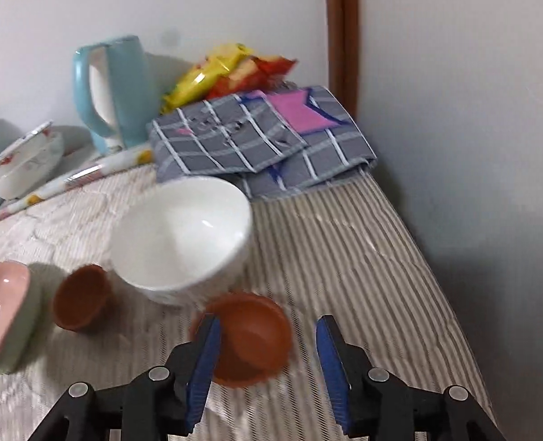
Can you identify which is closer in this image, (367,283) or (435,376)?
(435,376)

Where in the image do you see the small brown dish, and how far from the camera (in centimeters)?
[250,336], 19.0 centimeters

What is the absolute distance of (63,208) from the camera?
0.348 meters

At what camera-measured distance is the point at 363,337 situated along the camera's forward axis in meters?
0.192

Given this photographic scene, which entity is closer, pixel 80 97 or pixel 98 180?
pixel 80 97

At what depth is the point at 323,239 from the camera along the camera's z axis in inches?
10.41

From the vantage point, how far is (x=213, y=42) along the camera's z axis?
18.16 inches

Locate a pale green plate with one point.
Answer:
[26,331]

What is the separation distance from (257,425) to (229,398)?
28 mm

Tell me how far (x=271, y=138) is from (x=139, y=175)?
20.1 centimetres

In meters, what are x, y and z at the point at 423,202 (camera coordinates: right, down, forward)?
(0.249, -0.035, 0.408)

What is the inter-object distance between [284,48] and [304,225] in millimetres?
428

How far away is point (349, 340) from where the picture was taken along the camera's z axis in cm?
19.2

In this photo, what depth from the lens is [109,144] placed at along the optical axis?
1.263 ft

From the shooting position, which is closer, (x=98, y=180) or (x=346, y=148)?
(x=346, y=148)

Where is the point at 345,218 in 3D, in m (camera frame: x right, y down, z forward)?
(0.077, -0.002, 0.283)

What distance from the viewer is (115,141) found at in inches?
15.11

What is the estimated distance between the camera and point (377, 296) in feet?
0.712

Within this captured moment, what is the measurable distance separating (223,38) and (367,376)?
22.91 inches
